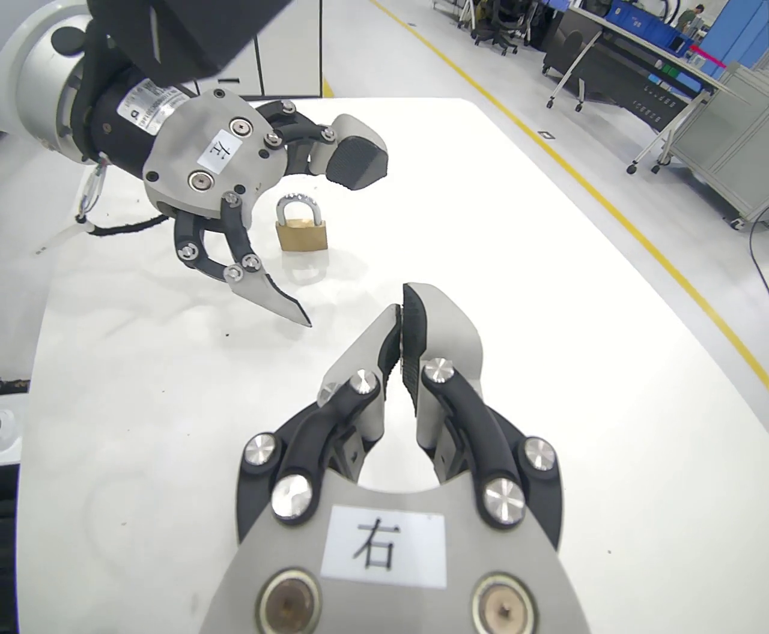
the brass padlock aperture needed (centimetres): 4
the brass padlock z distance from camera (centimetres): 27
